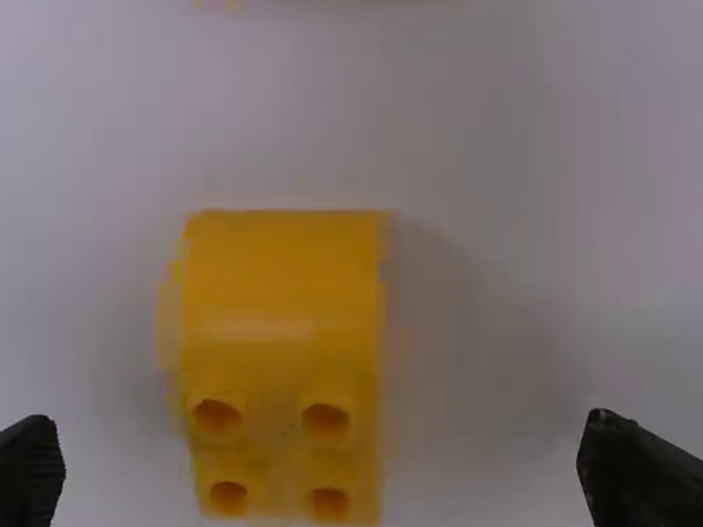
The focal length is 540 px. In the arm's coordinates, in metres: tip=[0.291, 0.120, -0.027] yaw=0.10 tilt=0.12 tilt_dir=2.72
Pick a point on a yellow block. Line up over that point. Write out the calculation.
Yellow block: pixel (272, 313)
Going straight down, the gripper lands at: (318, 443)
Offset right in the picture: about -0.005 m
Offset up in the picture: about 0.032 m
Picture right, in the arm's axes = (cos(yaw), sin(yaw)) = (cos(0.10), sin(0.10)) = (0.995, 0.100)
Picture up, in the arm's axes = (-sin(yaw), cos(yaw)) = (-0.100, 0.995)
Move = offset right * picture right + offset up * picture up = -0.005 * (0.995, 0.100) + 0.032 * (-0.100, 0.995) = (-0.008, 0.031) m
New position = tip + move = (0.291, 0.120) + (-0.008, 0.031) = (0.283, 0.151) m
Distance to move = sqrt((-0.008)^2 + 0.031^2) = 0.032 m
Lined up before the move (within 0.02 m)? 0.032 >= 0.02, so no
